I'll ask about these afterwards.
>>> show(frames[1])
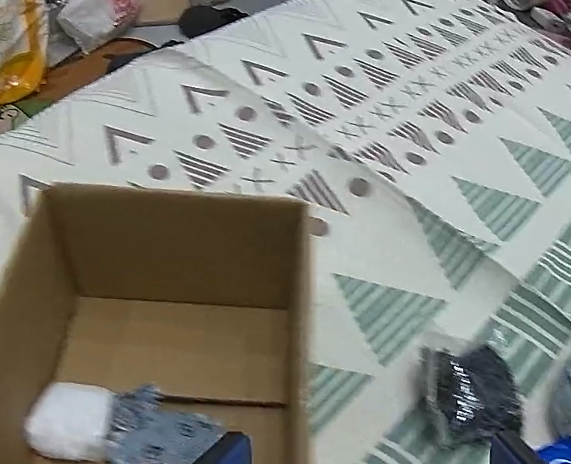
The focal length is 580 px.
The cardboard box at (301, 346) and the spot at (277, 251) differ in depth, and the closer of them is the cardboard box at (301, 346).
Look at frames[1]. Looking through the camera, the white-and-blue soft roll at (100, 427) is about 276mm away.
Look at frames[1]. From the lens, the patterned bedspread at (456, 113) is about 524mm away.
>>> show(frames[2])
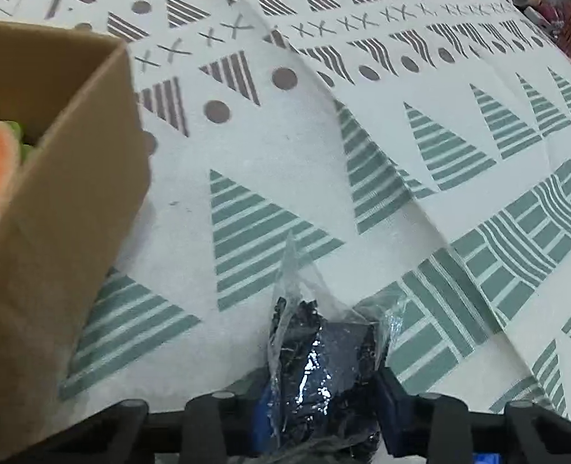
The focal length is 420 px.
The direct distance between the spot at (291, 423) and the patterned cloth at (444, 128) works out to 232mm.
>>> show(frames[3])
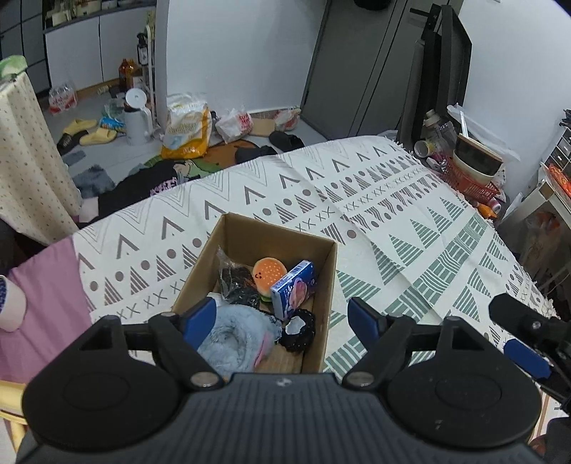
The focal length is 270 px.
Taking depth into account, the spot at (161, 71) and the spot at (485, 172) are 1401mm apart.
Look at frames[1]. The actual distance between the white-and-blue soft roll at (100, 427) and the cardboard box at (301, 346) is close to 119mm.
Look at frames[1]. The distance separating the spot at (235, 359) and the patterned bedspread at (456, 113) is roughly 326mm.
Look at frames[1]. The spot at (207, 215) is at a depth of 310mm.
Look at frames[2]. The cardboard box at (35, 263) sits 101mm from the camera.
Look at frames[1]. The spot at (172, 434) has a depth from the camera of 285mm.
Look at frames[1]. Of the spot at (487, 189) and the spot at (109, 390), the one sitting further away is the spot at (487, 189).
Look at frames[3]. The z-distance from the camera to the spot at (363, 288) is 402mm.
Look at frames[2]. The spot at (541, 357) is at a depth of 193mm.
